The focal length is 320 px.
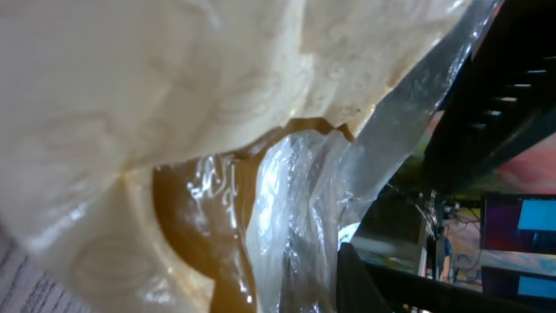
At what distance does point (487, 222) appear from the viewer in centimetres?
150.2

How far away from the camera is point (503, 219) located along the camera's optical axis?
145.0 centimetres

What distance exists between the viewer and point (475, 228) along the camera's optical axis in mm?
1655

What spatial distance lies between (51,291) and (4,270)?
26 millimetres

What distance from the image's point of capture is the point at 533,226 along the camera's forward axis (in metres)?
1.418

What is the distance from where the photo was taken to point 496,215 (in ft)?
4.734

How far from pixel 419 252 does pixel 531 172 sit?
0.598 metres

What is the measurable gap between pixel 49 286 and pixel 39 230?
37mm

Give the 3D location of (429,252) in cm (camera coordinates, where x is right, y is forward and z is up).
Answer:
(68.1, 140.8, -43.1)

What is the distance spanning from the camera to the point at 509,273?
1.788 metres

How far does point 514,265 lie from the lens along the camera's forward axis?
1.753 m

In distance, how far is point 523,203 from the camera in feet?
4.384

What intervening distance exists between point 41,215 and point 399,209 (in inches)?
58.92

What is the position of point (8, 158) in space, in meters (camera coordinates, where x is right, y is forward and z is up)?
(-0.113, 0.131, -0.001)

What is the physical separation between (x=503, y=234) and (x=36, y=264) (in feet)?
6.115

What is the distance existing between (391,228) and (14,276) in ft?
4.954

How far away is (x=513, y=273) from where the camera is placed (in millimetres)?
1781

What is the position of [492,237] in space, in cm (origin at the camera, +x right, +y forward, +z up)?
(107.9, 156.7, -40.9)
